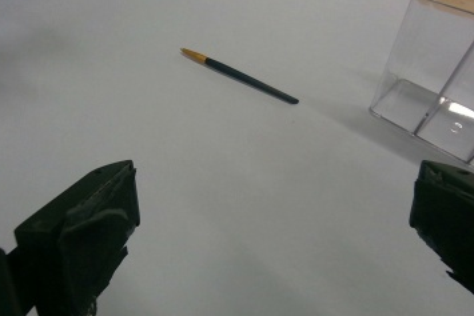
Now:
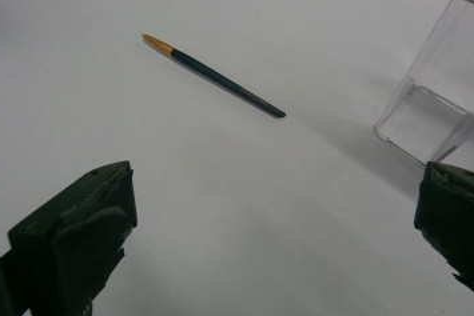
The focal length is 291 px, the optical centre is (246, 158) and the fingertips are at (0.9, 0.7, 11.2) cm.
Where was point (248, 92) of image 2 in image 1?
[268, 86]
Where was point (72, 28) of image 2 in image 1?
[123, 45]
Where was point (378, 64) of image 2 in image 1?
[369, 65]
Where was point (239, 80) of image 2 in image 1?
[261, 78]
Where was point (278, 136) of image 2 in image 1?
[292, 118]
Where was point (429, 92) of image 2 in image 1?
[410, 83]
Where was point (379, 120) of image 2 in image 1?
[372, 103]
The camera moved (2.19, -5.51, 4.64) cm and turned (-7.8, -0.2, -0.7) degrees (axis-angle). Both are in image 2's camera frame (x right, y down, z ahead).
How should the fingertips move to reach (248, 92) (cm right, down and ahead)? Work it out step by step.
Same point in image 1: (268, 86)
Lens distortion: small
Corrected for the turn = (268, 86) rotated by (7.8, 0.2, 0.7) degrees = (271, 42)
Shift in y = 42 − 92 = -50 px
Pixels from centre = 42 − 158 = -116 px
Depth = (focal length × move down − pixels from centre × move ahead) ÷ shift = (291 × (-5.51) − (-116) × 4.64) ÷ (-50) = (-1603.41 − (-538.24)) ÷ (-50) = -1065.17 ÷ (-50) = 21.3 cm
Right of the camera = (x − centre x) × depth ÷ focal length = (248 − 246) × 21.3 ÷ 291 = 0.1 cm
Down from the camera = (y − centre y) × depth ÷ focal length = (92 − 158) × 21.3 ÷ 291 = -4.8 cm
Offset = (right, down, depth) − fingertips = (0.1, -4.8, 21.3) − (0.9, 0.7, 11.2) = (-0.8, -5.5, 10.1) cm
Is that point where the fingertips would close? no
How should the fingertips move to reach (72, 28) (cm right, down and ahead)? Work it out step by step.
Same point in image 1: (123, 45)
Lens distortion: small
Corrected for the turn = (123, 45) rotated by (7.8, 0.2, 0.7) degrees = (118, -5)
Shift in x = 118 − 72 = 46 px
Pixels from centre = 118 − 246 = -128 px
Depth = (focal length × move right − pixels from centre × move ahead) ÷ shift = (291 × 2.19 − (-128) × 4.64) ÷ 46 = (637.29 − (-593.92)) ÷ 46 = 1231.21 ÷ 46 = 26.8 cm
Right of the camera ≈ -16.2 cm
Down from the camera ≈ -12.0 cm
Offset = (right, down, depth) − fingertips = (-16.2, -12.0, 26.8) − (0.9, 0.7, 11.2) = (-17.1, -12.7, 15.6) cm
Is that point where the fingertips would close? no
